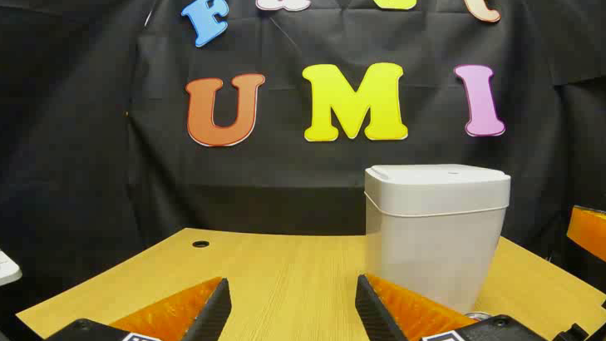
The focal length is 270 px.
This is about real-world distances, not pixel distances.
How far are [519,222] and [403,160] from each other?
21.35 inches

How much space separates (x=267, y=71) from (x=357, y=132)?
1.307ft

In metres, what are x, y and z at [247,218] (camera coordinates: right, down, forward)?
(-0.188, 0.183, 0.871)

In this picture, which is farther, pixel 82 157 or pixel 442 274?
pixel 82 157

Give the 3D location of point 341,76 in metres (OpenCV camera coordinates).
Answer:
(0.131, -0.365, 0.848)

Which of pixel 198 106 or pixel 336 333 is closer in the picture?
pixel 336 333

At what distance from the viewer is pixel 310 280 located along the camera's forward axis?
50.4 centimetres

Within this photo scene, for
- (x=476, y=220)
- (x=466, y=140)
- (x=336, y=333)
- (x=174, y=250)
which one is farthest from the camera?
(x=466, y=140)

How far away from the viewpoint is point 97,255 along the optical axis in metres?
0.690

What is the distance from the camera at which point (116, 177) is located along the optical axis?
819mm

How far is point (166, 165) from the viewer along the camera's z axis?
866mm

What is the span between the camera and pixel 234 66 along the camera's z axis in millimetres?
884

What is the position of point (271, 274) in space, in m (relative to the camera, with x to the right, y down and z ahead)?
(-0.067, 0.254, 0.527)

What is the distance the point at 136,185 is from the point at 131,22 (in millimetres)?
785

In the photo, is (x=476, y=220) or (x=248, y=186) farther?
(x=248, y=186)

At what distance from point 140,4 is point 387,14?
1058 millimetres

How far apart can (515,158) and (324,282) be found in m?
0.836

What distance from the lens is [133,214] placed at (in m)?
0.891

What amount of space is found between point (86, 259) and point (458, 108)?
1433 millimetres

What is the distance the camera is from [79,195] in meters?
0.647

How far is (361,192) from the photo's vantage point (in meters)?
0.820

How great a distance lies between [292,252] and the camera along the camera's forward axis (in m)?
0.655

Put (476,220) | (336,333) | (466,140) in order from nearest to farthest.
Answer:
(476,220), (336,333), (466,140)
